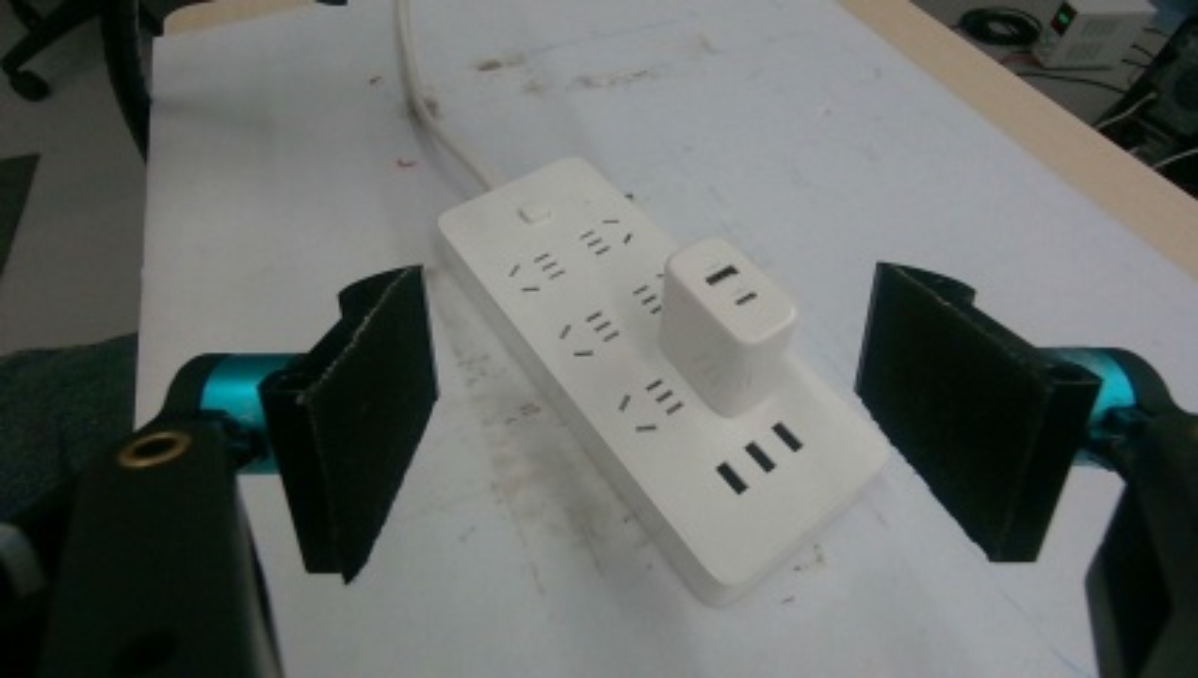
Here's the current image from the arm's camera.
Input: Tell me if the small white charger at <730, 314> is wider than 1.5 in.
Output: yes
